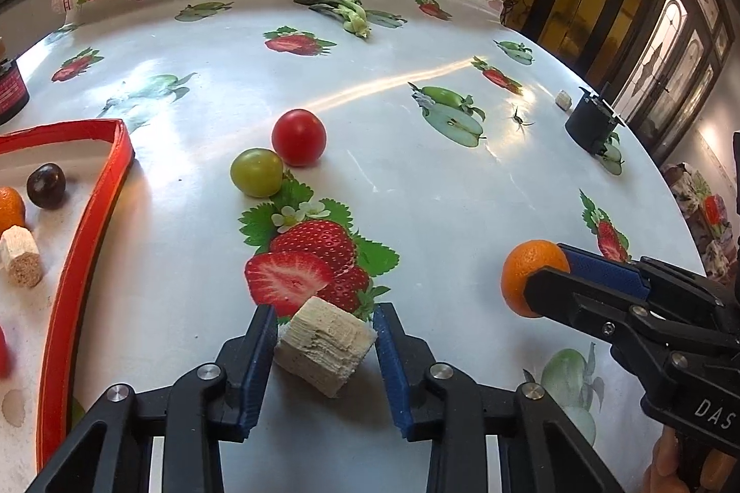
From this vantage point, how far off is the leafy vegetable? Roughly is fine. 33 centimetres
What depth would a depth sensor at the camera report for the red tray? Roughly is fine. 11 centimetres
What is the depth value of the beige cork-like block? Roughly is fine. 10 centimetres
